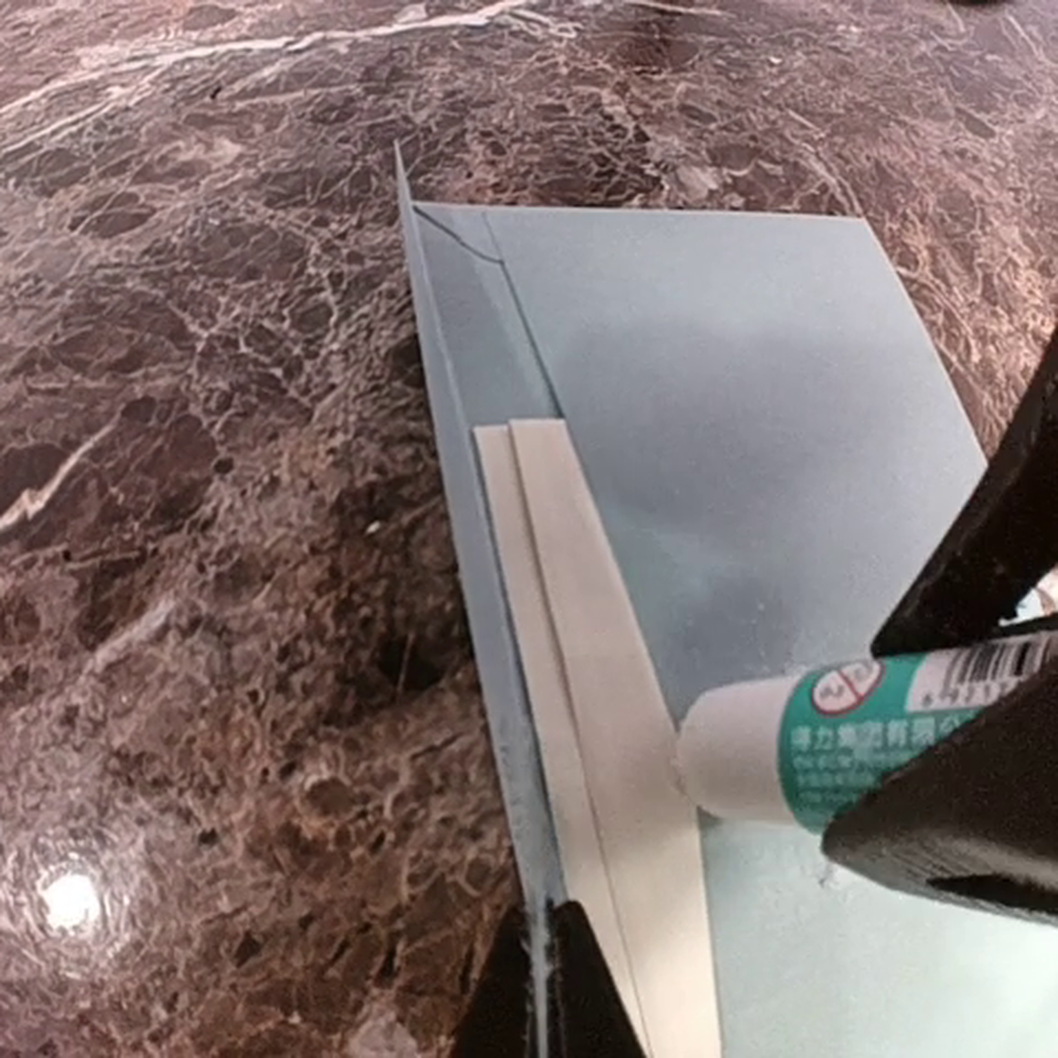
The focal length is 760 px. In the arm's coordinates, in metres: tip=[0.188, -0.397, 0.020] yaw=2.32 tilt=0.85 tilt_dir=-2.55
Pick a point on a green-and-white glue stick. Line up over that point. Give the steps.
Green-and-white glue stick: at (794, 748)
Going straight down, the gripper lands at: (537, 927)
Gap right in the image ≈ 0.027 m
Gap up in the image ≈ 0.023 m
Image right, in the arm's axes = (cos(yaw), sin(yaw)) = (cos(2.32), sin(2.32)) = (-0.681, 0.732)
Image up, in the arm's axes = (-sin(yaw), cos(yaw)) = (-0.732, -0.681)
Move = gap right × image right + gap up × image up = 0.027 × (-0.681, 0.732) + 0.023 × (-0.732, -0.681) = (-0.035, 0.004) m
New position = tip + move = (0.188, -0.397) + (-0.035, 0.004) = (0.153, -0.393) m
Distance to move = √((-0.035)² + 0.004²) = 0.035 m
Already lined up (within 0.02 m)? 0.035 ≥ 0.02, so no
